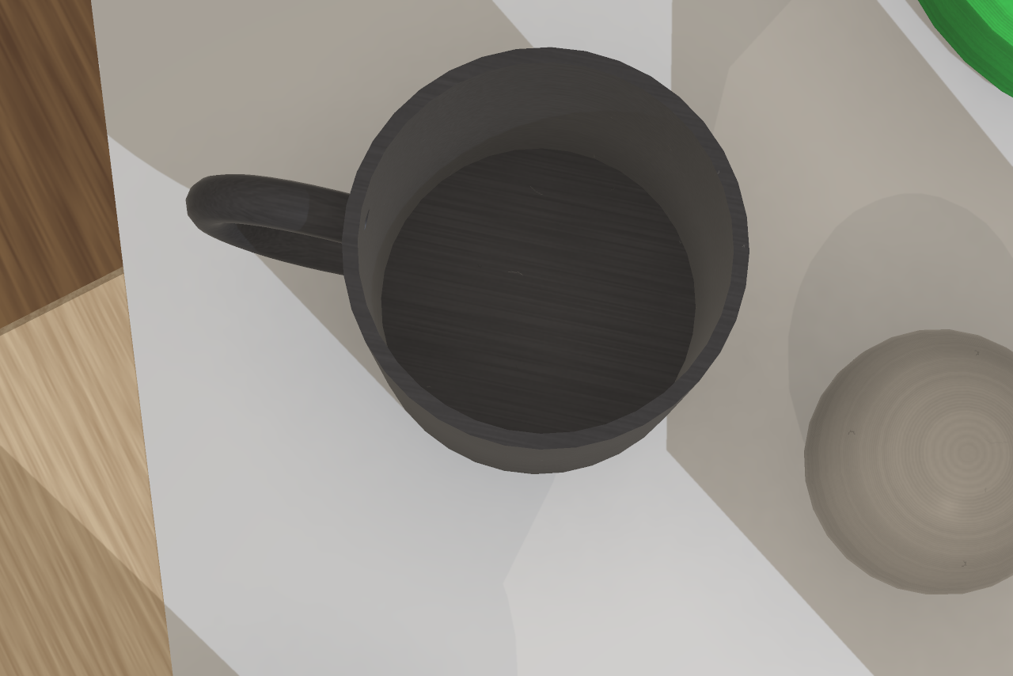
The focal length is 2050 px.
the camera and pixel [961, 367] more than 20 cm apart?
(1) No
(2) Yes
(2)
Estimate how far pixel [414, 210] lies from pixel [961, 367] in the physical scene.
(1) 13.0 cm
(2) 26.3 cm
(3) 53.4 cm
(1)
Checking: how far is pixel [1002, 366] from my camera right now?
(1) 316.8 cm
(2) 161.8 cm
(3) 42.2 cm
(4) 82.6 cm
(3)
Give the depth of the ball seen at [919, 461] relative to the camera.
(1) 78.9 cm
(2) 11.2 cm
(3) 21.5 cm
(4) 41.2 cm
(4)
